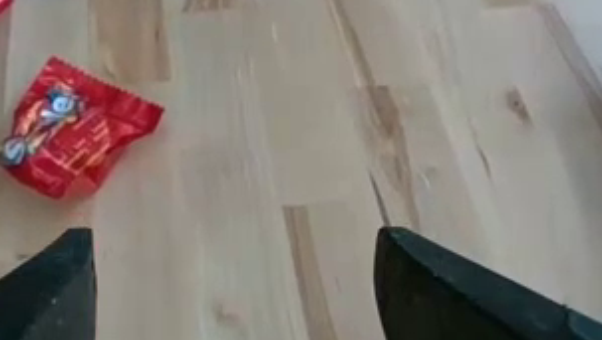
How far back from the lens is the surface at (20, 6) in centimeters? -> Estimated at 34.8 cm.
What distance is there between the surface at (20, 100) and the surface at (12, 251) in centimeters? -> Roughly 8.6 cm in a straight line.
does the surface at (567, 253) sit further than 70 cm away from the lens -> No
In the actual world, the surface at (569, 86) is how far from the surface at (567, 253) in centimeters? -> It's about 9.8 cm.
